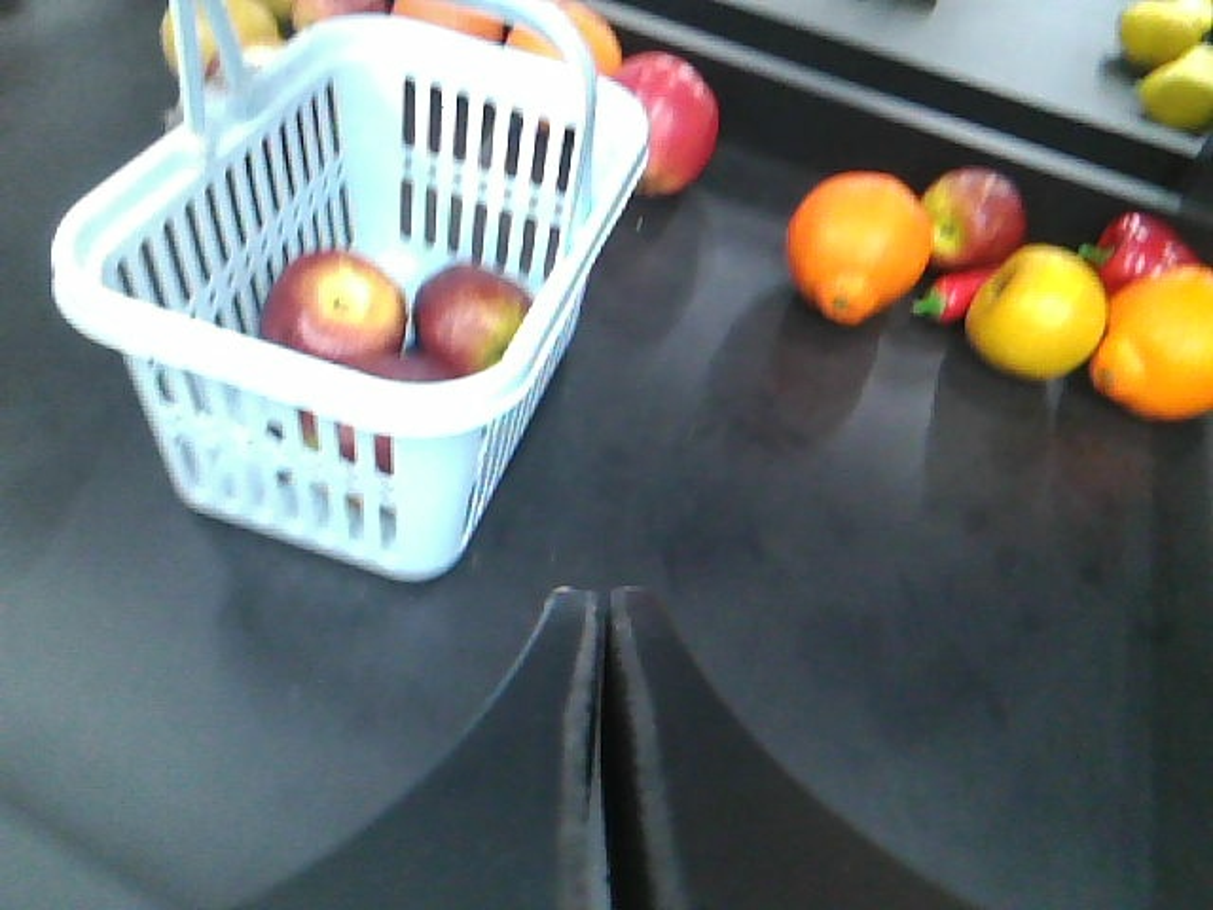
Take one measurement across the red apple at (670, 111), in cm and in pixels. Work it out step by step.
True span ≈ 9.7 cm
Edges: (658, 52), (685, 186)
Span in the image = √((685 - 658)² + (186 - 52)²) = 137 px
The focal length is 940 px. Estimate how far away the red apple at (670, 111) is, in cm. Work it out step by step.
Distance from the camera = focal length × true span / span in the image = 940 × 9.7 / 137 = 66.6 cm
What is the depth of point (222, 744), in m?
0.398
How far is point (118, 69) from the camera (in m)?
0.738
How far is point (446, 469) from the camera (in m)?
0.397
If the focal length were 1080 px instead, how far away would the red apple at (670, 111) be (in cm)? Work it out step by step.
Distance from the camera = focal length × true span / span in the image = 1080 × 9.7 / 137 = 76.5 cm
